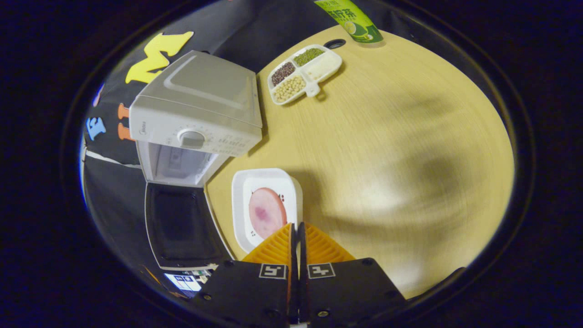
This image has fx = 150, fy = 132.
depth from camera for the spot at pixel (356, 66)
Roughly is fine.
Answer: 0.15 metres
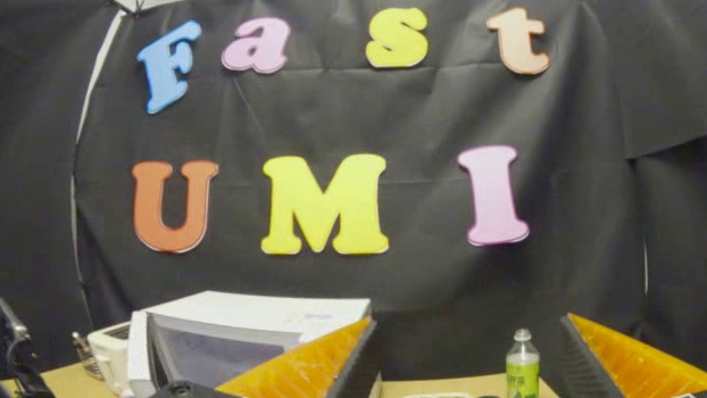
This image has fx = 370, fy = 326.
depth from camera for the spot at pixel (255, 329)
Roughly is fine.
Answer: 0.55 metres
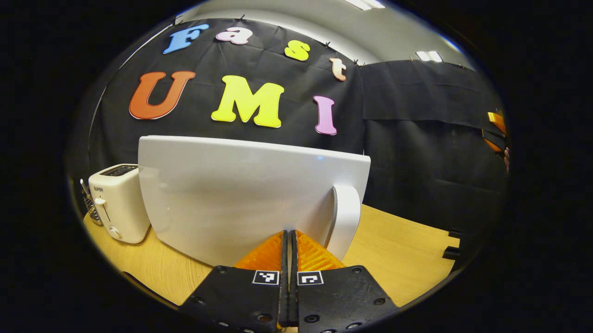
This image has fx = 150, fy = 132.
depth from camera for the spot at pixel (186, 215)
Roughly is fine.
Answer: 0.12 metres
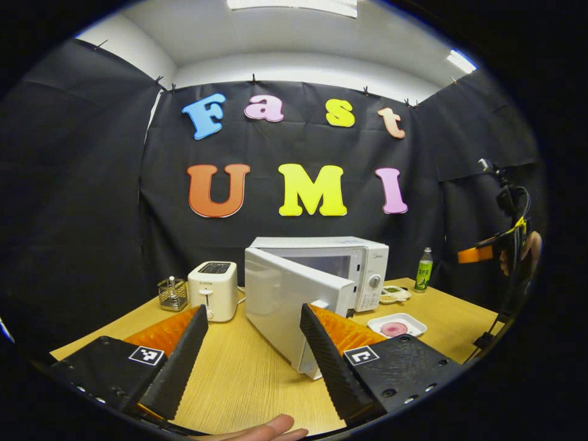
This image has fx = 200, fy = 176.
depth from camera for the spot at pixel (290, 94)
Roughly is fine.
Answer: 0.91 metres
